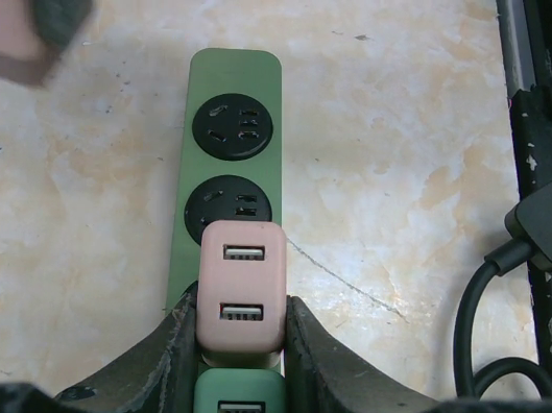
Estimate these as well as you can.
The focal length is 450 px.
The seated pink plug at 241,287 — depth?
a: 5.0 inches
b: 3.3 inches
a: 5.0 inches

